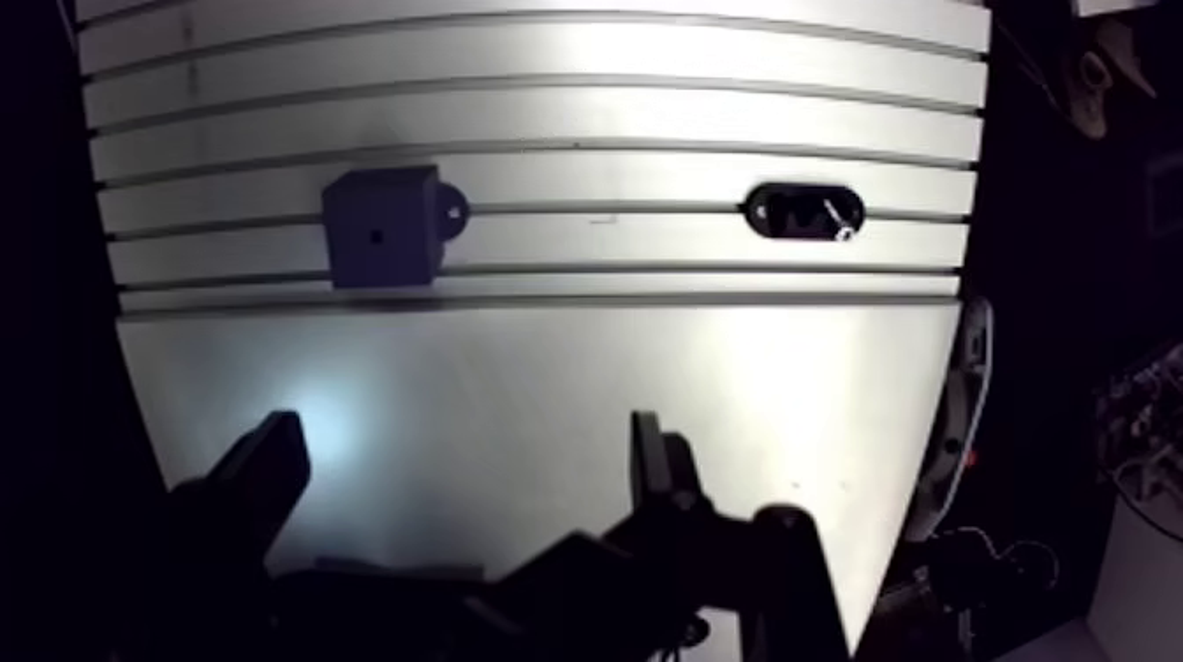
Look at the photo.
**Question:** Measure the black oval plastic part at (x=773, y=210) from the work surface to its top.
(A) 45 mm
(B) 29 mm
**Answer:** B

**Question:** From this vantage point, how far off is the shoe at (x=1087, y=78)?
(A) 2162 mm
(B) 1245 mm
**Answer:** B

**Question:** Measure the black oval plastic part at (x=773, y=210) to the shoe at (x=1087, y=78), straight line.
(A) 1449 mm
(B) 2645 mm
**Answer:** A

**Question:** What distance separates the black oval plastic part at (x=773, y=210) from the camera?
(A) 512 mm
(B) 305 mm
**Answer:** A

